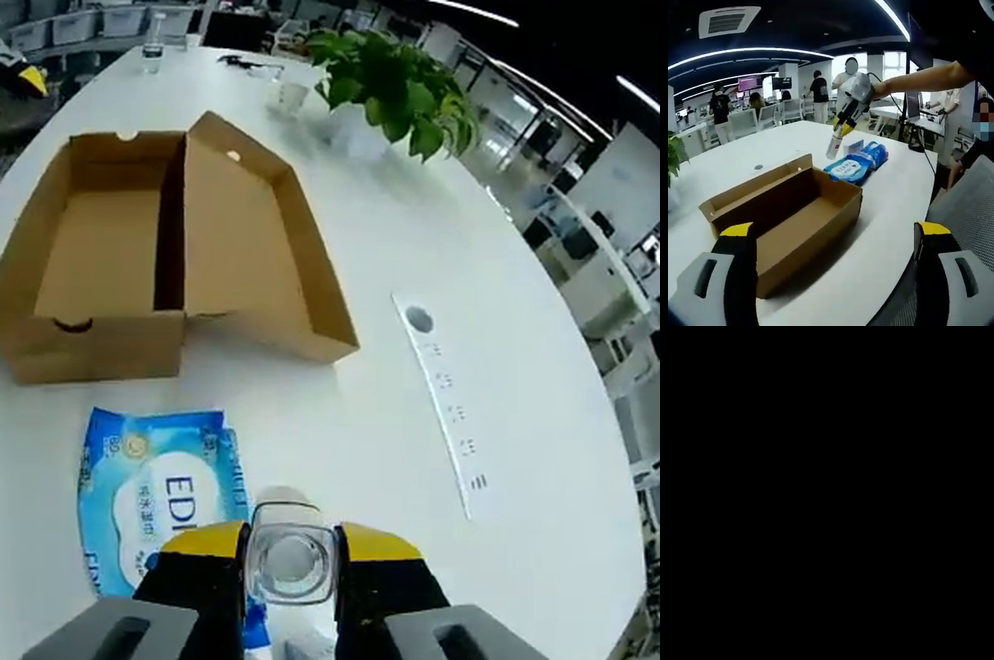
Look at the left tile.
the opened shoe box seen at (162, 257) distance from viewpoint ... 33 centimetres
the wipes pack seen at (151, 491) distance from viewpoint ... 18 centimetres
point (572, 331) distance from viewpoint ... 68 centimetres
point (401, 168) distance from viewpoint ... 74 centimetres
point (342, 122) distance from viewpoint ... 61 centimetres
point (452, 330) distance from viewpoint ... 45 centimetres
